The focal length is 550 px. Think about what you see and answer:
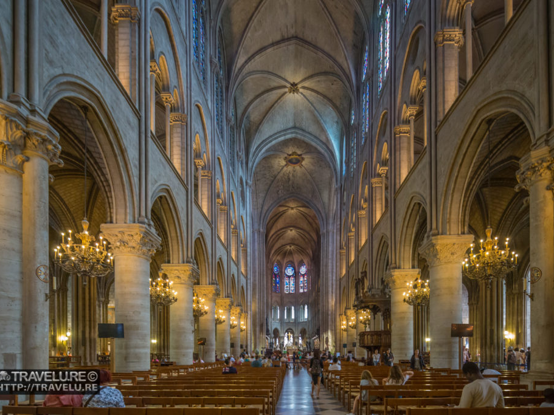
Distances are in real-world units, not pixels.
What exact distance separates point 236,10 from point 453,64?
19.4m

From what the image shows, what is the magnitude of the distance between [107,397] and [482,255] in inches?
402

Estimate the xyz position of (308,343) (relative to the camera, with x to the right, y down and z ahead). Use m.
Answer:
(4.46, 19.58, 79.32)

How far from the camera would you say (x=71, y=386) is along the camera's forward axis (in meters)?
5.63

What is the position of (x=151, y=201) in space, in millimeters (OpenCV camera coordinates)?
(-3760, -182, 16632)

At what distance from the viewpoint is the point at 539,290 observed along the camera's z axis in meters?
9.57

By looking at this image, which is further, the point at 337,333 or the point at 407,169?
the point at 337,333

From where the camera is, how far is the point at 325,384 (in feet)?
71.5

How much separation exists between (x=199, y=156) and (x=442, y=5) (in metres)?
13.6

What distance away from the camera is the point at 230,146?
38.8 m

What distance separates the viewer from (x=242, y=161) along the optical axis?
4611 cm

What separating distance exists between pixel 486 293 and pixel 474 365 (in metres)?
25.9

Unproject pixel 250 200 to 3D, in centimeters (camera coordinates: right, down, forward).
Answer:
(-245, -67, 5063)

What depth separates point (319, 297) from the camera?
68.6 meters

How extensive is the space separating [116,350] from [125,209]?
3.76 m

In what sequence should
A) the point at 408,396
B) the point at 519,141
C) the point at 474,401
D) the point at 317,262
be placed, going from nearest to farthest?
the point at 474,401 → the point at 408,396 → the point at 519,141 → the point at 317,262

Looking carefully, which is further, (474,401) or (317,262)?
(317,262)

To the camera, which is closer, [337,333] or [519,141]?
[519,141]

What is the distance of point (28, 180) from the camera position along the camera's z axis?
28.6ft

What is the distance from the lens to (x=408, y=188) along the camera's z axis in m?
21.0

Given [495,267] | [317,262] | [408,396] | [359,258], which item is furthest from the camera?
[317,262]

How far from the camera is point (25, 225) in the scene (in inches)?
344

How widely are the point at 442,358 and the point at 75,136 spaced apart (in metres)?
12.6
